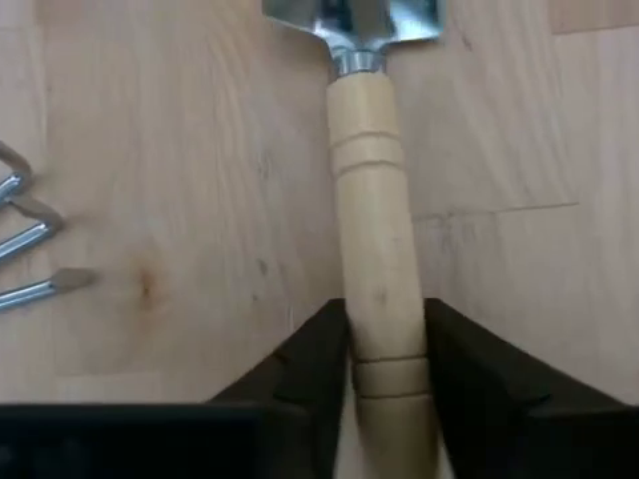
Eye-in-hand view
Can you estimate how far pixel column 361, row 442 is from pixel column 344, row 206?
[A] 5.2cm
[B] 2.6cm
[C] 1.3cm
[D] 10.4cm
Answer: A
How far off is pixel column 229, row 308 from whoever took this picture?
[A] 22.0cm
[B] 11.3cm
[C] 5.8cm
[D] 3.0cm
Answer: B
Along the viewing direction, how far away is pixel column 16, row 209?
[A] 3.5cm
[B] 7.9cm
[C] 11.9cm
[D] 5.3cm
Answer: C
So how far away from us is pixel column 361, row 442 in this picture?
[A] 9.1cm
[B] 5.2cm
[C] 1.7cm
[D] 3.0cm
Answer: A
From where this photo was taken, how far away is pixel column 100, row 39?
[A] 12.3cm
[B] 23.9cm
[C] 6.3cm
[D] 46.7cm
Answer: A
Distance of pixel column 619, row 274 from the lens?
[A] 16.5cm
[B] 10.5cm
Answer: B
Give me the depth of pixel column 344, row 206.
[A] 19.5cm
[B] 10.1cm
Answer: B
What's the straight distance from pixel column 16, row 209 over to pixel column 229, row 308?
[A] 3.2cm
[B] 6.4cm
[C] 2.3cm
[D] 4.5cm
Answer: B
